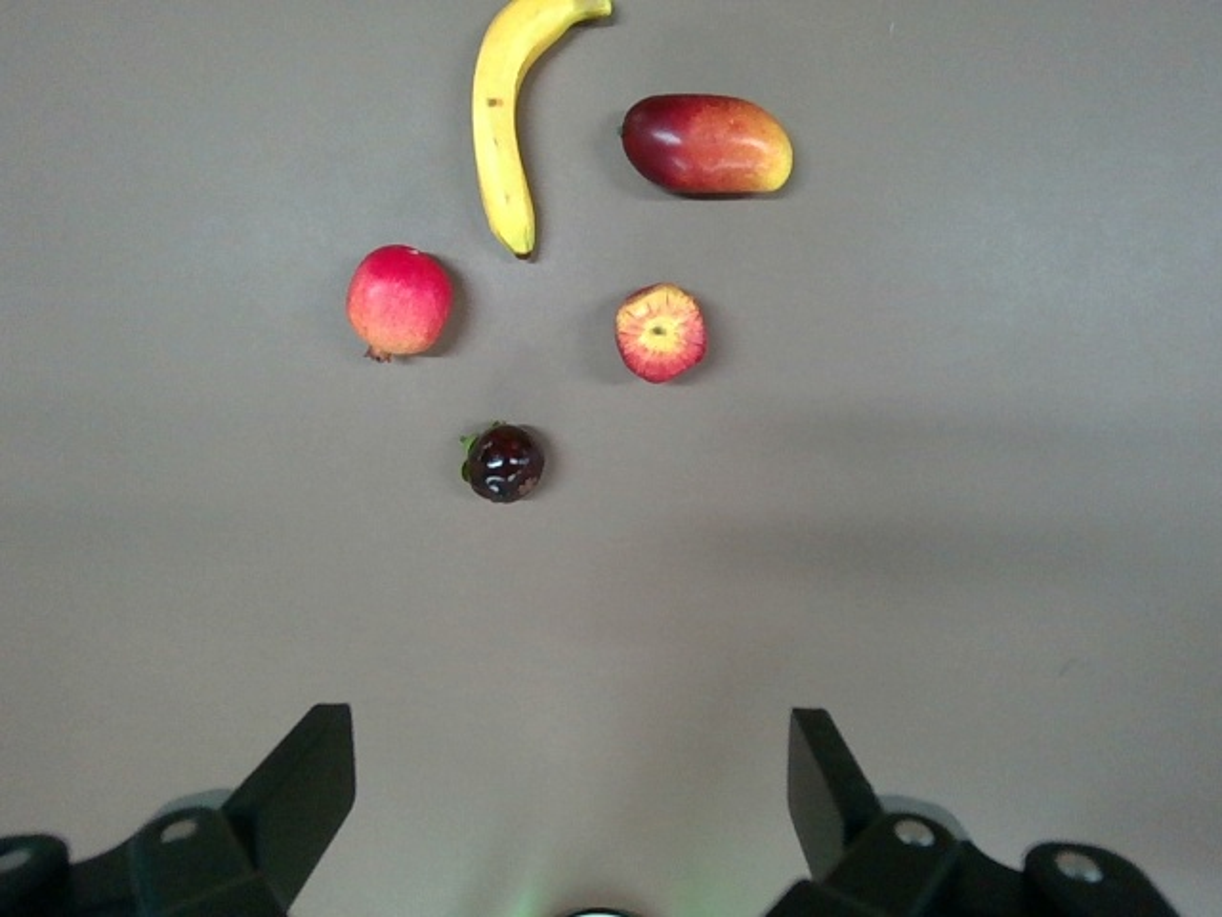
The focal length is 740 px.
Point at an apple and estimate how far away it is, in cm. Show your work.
Location: (661, 335)
Edge pixels: (640, 291), (681, 373)
Apparent size = sqrt((681 - 640)^2 + (373 - 291)^2) = 92 px
Real size ≈ 6.4 cm
Distance from the camera = focal length * real size / apparent size = 740 * 6.4 / 92 = 51.5 cm
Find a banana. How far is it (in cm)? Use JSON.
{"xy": [501, 125], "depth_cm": 52.2}
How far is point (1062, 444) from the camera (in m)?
0.585
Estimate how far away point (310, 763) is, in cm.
13.1
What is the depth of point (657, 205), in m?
0.564
